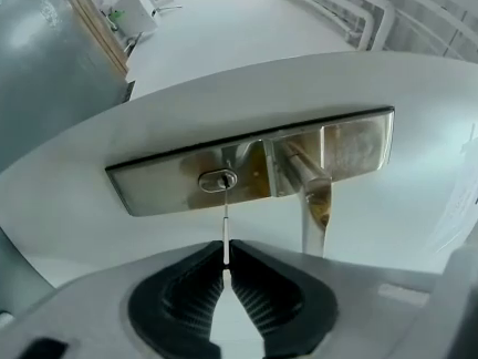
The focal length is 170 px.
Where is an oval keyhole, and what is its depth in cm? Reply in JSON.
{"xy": [217, 180], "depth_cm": 15.2}
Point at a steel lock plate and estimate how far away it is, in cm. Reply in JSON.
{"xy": [251, 170], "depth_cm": 14.7}
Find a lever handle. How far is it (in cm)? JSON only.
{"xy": [311, 185], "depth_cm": 10.4}
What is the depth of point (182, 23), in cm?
195.4
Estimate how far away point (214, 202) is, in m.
0.16
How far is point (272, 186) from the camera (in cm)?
15.2
